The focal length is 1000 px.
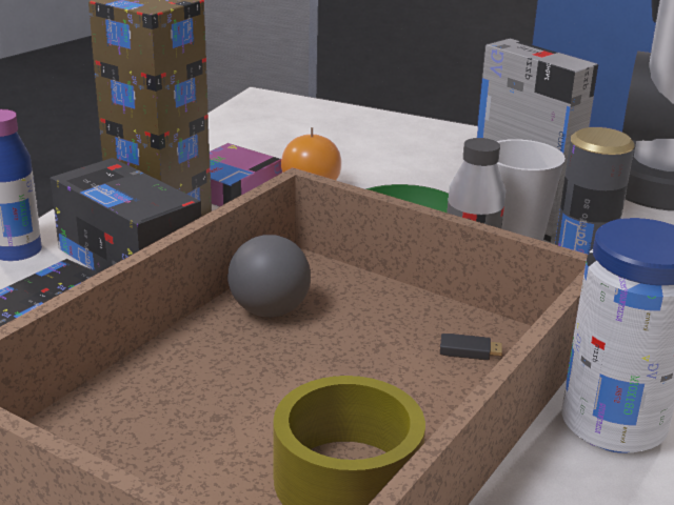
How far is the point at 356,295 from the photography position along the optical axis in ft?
2.786

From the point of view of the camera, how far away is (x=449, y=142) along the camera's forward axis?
1.172 meters

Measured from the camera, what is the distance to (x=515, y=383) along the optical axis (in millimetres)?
642

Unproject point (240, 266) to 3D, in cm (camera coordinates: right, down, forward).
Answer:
(-7.6, 1.1, 78.3)

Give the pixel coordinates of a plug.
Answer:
(469, 346)

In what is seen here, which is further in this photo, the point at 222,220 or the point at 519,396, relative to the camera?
the point at 222,220

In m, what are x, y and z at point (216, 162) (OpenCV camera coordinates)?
(-0.124, -0.093, 1.027)

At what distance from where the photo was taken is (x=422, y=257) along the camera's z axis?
84.7cm

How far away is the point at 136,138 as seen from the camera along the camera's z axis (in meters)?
0.905

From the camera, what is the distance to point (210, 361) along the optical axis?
75.7cm

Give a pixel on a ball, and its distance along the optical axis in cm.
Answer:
(269, 276), 77.4 cm

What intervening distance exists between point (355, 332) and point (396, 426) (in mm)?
157

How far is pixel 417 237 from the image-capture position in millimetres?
842

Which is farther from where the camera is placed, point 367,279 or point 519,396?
point 367,279

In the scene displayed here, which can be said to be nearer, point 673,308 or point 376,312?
point 673,308

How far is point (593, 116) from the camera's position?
266.3 cm

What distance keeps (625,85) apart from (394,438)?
214.2cm

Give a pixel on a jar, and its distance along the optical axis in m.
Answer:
[632, 334], 0.627 m

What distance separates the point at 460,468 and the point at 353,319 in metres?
0.240

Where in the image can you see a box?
(115, 211)

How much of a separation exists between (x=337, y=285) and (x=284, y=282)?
0.095 meters
